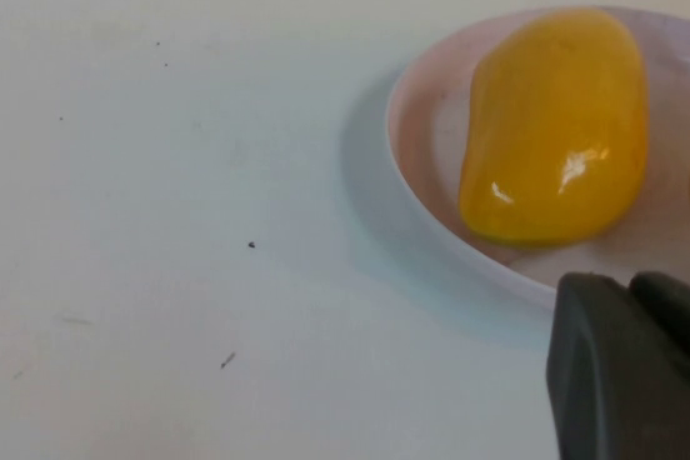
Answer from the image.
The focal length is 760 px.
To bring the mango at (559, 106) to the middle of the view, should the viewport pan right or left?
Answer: Right.
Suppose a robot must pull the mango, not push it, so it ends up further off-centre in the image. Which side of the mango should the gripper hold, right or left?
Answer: Right.
